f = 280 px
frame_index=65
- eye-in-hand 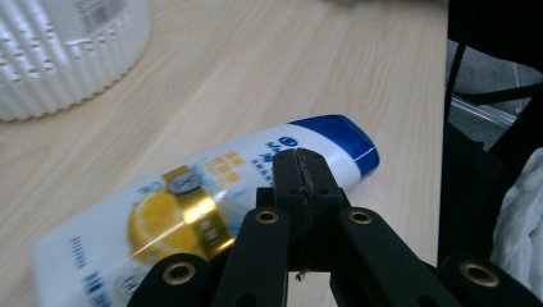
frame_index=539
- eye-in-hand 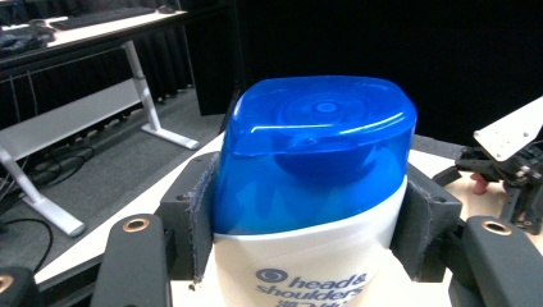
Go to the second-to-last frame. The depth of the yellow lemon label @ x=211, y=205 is 4.9 inches.
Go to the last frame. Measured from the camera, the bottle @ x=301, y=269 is 2.9 inches away.
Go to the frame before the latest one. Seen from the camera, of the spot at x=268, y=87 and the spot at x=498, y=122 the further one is the spot at x=498, y=122.
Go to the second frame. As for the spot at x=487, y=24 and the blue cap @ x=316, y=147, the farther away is the spot at x=487, y=24.
